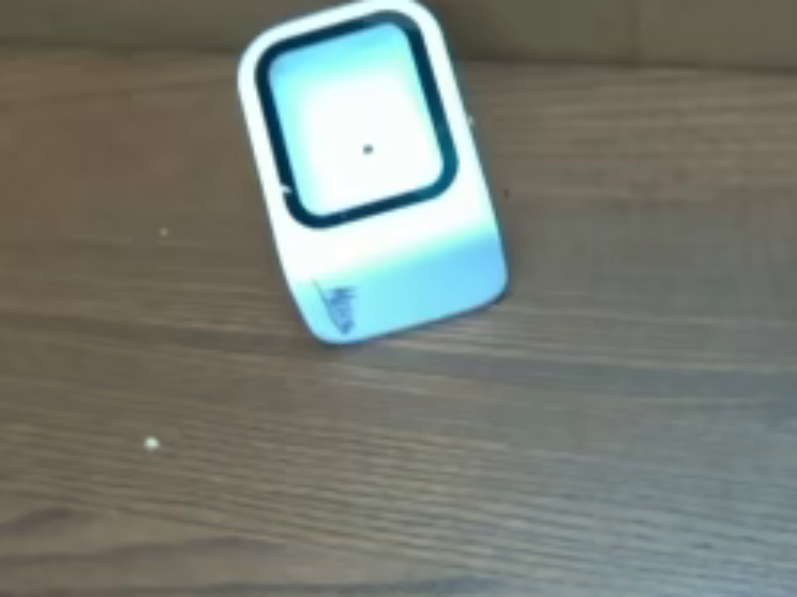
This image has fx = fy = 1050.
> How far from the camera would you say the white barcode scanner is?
432 millimetres
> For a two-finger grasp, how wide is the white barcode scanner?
87 millimetres
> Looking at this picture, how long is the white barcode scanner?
140 millimetres
